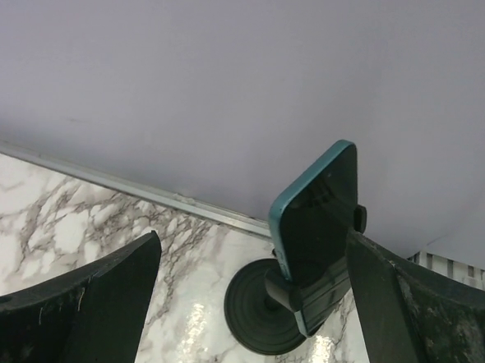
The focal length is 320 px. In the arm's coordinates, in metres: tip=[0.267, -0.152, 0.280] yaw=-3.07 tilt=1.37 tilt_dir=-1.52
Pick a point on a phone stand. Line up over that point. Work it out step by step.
Phone stand: at (261, 300)
Where the gripper would land: (243, 320)
Offset right in the image ~ 0.021 m
Offset up in the image ~ 0.022 m
Image right, in the arm's axes = (cos(yaw), sin(yaw)) = (cos(-3.07), sin(-3.07)) = (-0.997, -0.072)
Image up, in the arm's axes = (-sin(yaw), cos(yaw)) = (0.072, -0.997)
Move = offset right * image right + offset up * image up = 0.021 * (-0.997, -0.072) + 0.022 * (0.072, -0.997) = (-0.019, -0.023) m
Goal = tip + move = (0.267, -0.152) + (-0.019, -0.023) = (0.248, -0.175) m
Length of the move = sqrt((-0.019)**2 + (-0.023)**2) = 0.030 m
Lined up to begin with (within 0.02 m)? 0.030 >= 0.02, so no
